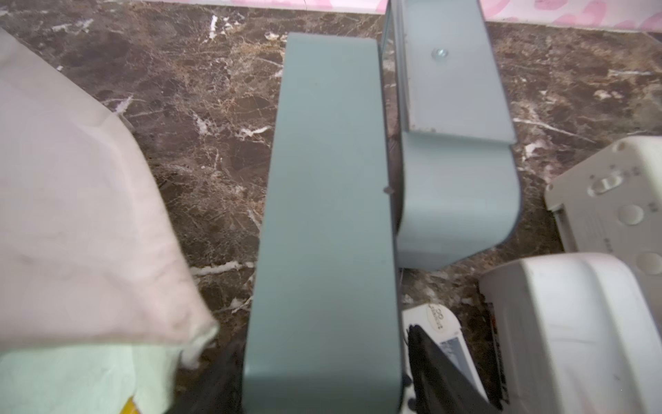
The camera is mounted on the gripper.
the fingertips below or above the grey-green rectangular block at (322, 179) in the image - Below.
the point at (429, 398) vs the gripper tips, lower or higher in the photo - Lower.
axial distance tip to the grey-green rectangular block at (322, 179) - 1.2 centimetres.
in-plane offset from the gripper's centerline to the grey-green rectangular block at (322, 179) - Left 0.3 centimetres / up 6.1 centimetres.
